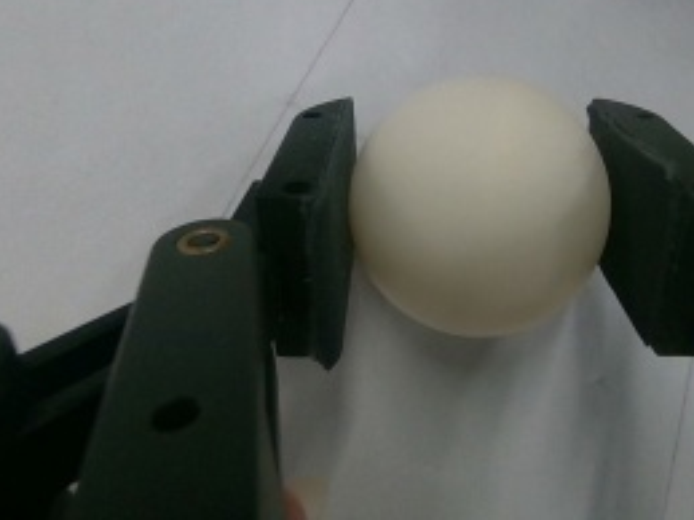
The width across the white ball at (478,202) works out to 3.4 centimeters.
The counter at (68,38) is at a depth of 10.9 centimeters.
The depth of the white ball at (478,202) is 6.7 centimeters.
